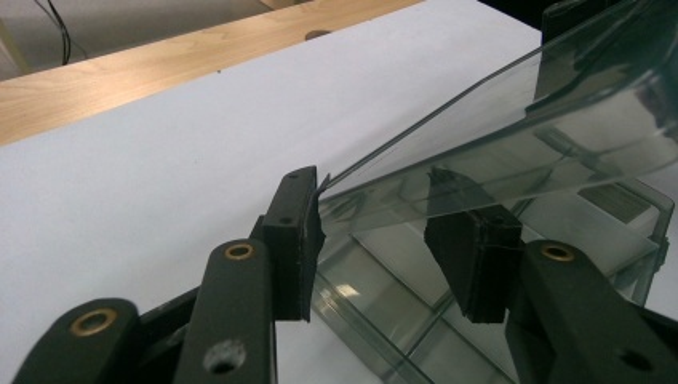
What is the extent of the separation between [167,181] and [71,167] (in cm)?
5.6

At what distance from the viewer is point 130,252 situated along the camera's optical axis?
179 mm

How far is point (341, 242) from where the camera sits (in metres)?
0.201

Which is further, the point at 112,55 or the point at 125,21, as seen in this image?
the point at 125,21

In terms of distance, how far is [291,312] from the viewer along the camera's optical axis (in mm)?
79

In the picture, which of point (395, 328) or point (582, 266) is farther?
point (395, 328)

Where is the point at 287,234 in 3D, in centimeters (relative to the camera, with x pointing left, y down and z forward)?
(1.1, 0.9, 7.6)

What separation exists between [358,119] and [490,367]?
18.9cm

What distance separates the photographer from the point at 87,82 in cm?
28.6

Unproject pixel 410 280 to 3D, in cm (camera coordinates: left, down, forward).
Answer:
(-3.9, 4.9, 19.1)

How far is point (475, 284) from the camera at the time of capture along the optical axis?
7.8 cm

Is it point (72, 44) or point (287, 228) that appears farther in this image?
point (72, 44)

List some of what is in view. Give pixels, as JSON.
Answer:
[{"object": "lid", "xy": [514, 120]}]

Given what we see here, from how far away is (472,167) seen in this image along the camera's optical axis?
73 millimetres

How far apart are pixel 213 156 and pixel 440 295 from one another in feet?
0.538

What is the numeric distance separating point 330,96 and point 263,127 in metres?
0.068

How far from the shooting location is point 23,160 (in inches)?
8.00

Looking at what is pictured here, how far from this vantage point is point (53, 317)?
154 millimetres
